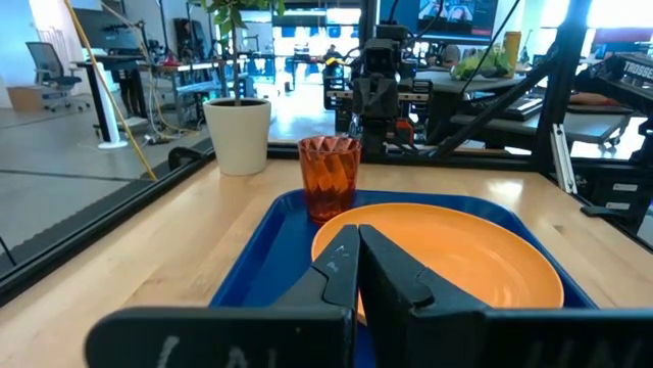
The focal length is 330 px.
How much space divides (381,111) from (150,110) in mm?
5273

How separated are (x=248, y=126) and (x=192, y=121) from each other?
5.217 metres

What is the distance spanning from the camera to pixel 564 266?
16.29 inches

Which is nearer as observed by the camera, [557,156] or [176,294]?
[176,294]

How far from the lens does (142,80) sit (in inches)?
197.73

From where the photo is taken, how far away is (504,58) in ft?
3.735

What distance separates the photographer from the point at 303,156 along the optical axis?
469 mm

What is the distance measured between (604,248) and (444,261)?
241mm

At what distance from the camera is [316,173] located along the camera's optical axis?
18.25 inches

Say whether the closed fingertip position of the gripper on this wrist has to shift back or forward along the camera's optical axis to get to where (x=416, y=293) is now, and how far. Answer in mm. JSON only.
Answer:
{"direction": "back", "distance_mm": 47}

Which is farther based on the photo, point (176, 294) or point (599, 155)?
point (599, 155)

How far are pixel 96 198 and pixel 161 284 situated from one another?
2954 mm

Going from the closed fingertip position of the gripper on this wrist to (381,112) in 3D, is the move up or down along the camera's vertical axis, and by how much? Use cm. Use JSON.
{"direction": "up", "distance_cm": 14.3}

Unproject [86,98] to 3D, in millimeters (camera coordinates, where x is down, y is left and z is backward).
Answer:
(-1520, 4176, -5604)

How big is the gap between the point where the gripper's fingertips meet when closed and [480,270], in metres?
0.342

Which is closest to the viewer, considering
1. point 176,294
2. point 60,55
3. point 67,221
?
point 176,294

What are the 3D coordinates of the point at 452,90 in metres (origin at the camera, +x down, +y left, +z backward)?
(-0.282, -0.360, -0.959)

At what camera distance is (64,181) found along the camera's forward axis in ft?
10.006

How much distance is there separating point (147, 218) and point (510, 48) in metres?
1.248

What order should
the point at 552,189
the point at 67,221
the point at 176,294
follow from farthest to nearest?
1. the point at 67,221
2. the point at 552,189
3. the point at 176,294

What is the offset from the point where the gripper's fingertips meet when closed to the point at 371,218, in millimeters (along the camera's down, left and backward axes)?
(23, -48, -342)

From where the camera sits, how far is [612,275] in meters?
0.398

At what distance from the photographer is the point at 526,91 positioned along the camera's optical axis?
691 millimetres

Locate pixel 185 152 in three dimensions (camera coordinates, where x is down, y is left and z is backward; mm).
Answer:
(-76, 320, -731)

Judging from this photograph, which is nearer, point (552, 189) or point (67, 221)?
point (552, 189)

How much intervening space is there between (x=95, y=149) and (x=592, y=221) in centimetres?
476.6

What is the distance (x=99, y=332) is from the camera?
0.035m
